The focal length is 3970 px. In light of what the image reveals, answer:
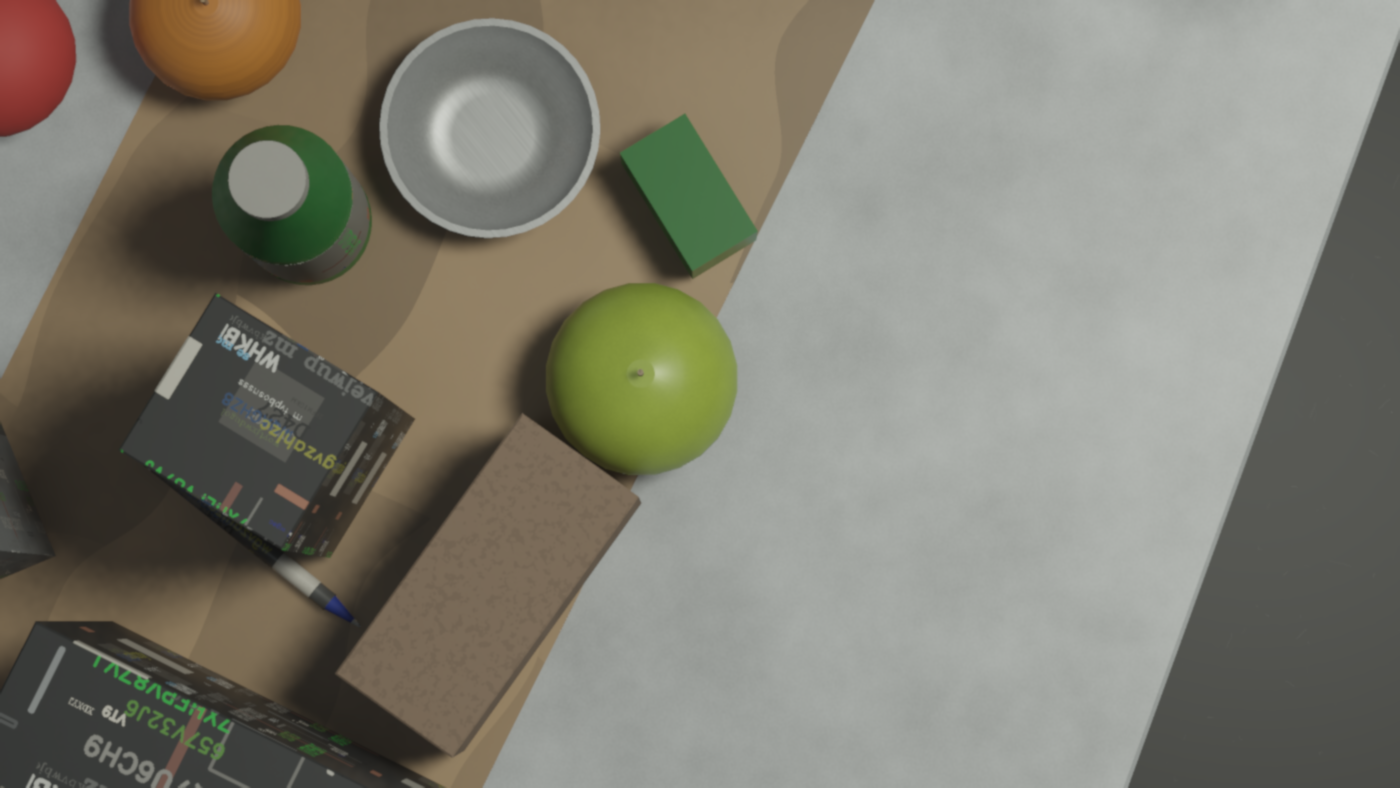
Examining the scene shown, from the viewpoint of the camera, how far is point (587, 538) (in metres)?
1.610

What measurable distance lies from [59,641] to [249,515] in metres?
0.086

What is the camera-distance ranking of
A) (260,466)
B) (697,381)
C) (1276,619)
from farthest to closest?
(1276,619) > (697,381) > (260,466)

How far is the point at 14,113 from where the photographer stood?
1.661 m

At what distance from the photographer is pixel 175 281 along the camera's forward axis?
1706 mm

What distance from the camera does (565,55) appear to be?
168.1 cm

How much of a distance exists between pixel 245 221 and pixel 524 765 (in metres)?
0.279

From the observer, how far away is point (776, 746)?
1696 millimetres

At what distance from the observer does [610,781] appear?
1.695m

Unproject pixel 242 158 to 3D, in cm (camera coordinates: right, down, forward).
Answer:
(-17.8, -9.2, 154.4)

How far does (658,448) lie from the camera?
1.640m

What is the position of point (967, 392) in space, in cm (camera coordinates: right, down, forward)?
(11.5, -0.1, 170.5)

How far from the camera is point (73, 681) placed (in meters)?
1.495

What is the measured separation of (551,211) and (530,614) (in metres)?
0.180

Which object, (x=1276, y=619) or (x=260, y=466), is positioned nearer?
(x=260, y=466)

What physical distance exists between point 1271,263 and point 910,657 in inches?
9.06
